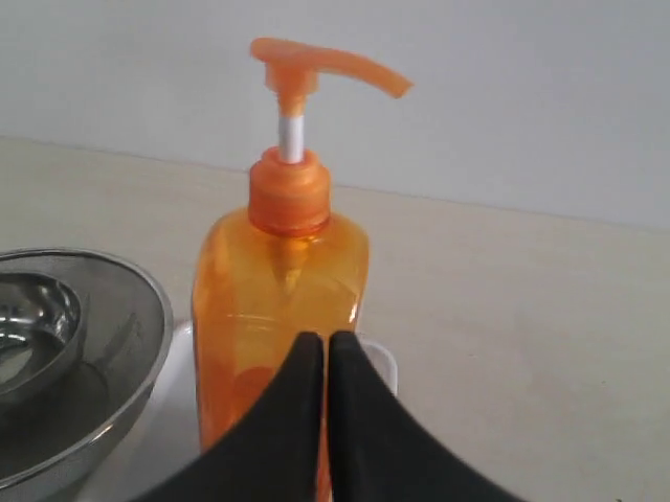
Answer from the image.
Let me know the depth of the steel bowl at 32,323. In mm, please. Answer in a sentence.
Relative to the camera, the steel bowl at 32,323 sits at a depth of 426 mm.
Out of the orange soap bottle at 283,260 and point 213,458, which is closer in? Answer in a sentence.
Comparing the orange soap bottle at 283,260 with point 213,458, the nearer to the camera is point 213,458.
Which is the more distant of point 546,77 and point 582,382? Answer in a sentence.
Out of point 546,77 and point 582,382, the one further from the camera is point 546,77.
In this image, which is closer: point 637,89 or point 538,198? Answer in a sentence.
Of point 637,89 and point 538,198, the one in front from the camera's view is point 637,89.
Let me know the depth of point 376,235. In mm, please. Tell me briefly.
Along the camera's viewing axis, point 376,235 is 621 mm out.
How far is point 594,365 from me, looking through this camera, in mm? Tell me briefly.
Point 594,365 appears at a camera distance of 468 mm.
How far do you reckon the steel bowl at 32,323 is from the orange soap bottle at 283,260, in mm? Answer in a sentence.
distance from the steel bowl at 32,323 to the orange soap bottle at 283,260 is roughly 314 mm
